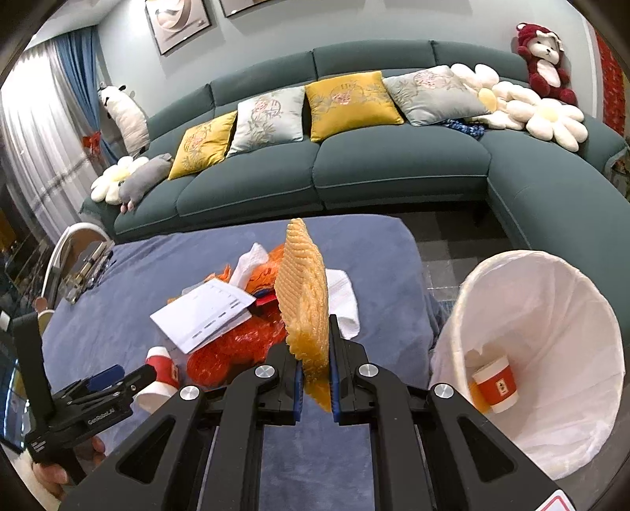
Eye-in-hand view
Depth check: is the green sofa seen at 354,165 in front of the yellow-orange sponge cloth seen at 304,291 from the camera's point of view?
A: No
B: Yes

A

Estimate how far from the lens the point at 432,225 is.
A: 104.3 centimeters
B: 49.4 centimeters

A

The yellow-orange sponge cloth seen at 304,291 is how far from the green sofa seen at 354,165?
A: 46.9 centimeters
B: 83.2 centimeters

B

Quick one: the point at 432,252 nearer the lens than the point at 311,351?
A: No
B: Yes

A

At what distance from the camera does the point at 201,161 appear?
A: 115.7 centimeters
B: 218.1 centimeters

A

Check if the point at 254,337 is closer to camera than the point at 181,181.
A: Yes
B: No

A

At what distance from the camera does the point at 235,249 appear?
A: 235.8 centimeters
B: 49.0 centimeters
C: 107.5 centimeters

B

